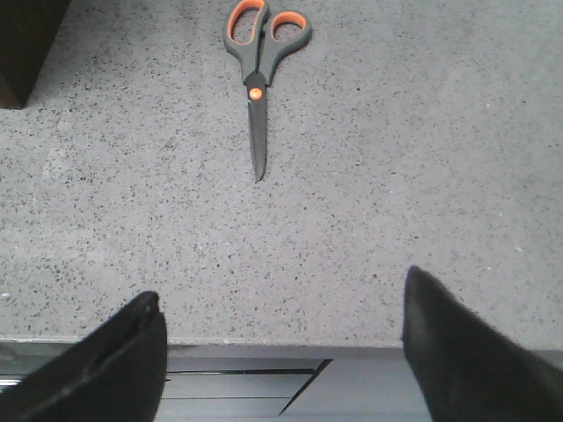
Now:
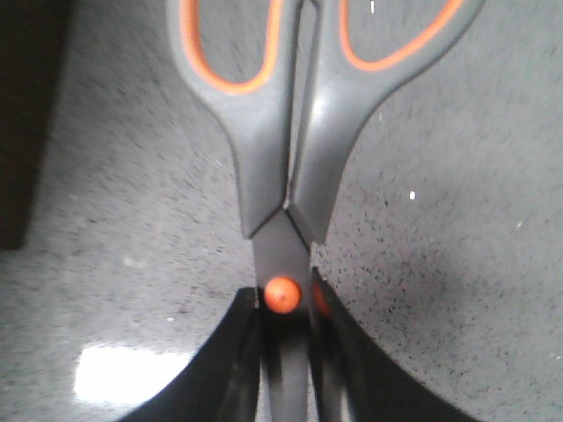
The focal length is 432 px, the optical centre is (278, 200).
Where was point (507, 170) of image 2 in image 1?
[419, 55]
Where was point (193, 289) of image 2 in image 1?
[177, 132]
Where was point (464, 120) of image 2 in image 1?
[382, 28]
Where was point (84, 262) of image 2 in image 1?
[81, 115]
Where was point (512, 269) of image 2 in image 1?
[437, 111]
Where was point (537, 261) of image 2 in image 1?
[455, 106]
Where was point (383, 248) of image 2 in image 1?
[334, 102]
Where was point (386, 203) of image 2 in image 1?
[332, 75]
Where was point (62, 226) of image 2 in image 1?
[61, 91]
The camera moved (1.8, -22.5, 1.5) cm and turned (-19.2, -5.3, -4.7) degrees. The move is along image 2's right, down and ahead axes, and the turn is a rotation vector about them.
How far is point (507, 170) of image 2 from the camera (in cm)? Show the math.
Match in image 1: (419, 55)
Lens distortion: small
With the camera's turn undone = (419, 55) rotated by (19.2, 5.3, 4.7) degrees = (520, -127)
Parallax in y = -127 − 170 = -297 px
Pixels from centre = -127 − 200 = -327 px
Depth = (focal length × move down − pixels from centre × move ahead) / parallax = (432 × (-22.5) − (-327) × 1.5) / (-297) = (-9720 − (-490.5)) / (-297) = -9229.5 / (-297) = 31.1 cm
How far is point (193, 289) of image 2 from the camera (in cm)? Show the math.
Match in image 1: (177, 132)
Lens distortion: small
With the camera's turn undone = (177, 132) rotated by (19.2, 5.3, 4.7) degrees = (222, -36)
Parallax in y = -36 − 289 = -325 px
Pixels from centre = -36 − 200 = -236 px
Depth = (focal length × move down − pixels from centre × move ahead) / parallax = (432 × (-22.5) − (-236) × 1.5) / (-325) = (-9720 − (-354)) / (-325) = -9366 / (-325) = 28.8 cm
